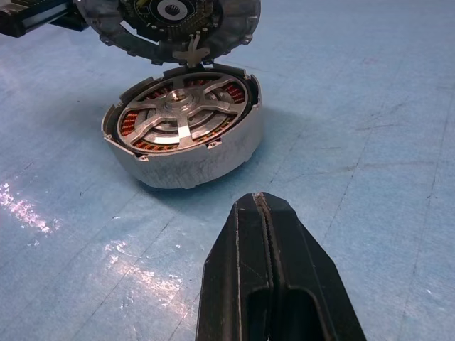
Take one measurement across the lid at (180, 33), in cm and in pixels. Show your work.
Real size ≈ 9.9 cm
Endpoints: (98, 33), (252, 33)
Size in the image = 252 - 98 = 154 px
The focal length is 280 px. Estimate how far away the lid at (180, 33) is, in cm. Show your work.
Distance = focal length * real size / size in the image = 280 * 9.9 / 154 = 18.0 cm
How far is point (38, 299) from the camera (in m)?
0.14
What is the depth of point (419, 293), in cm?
10.9
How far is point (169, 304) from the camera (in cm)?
12.4
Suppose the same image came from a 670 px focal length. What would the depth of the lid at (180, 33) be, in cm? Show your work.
Distance = focal length * real size / size in the image = 670 * 9.9 / 154 = 43.1 cm
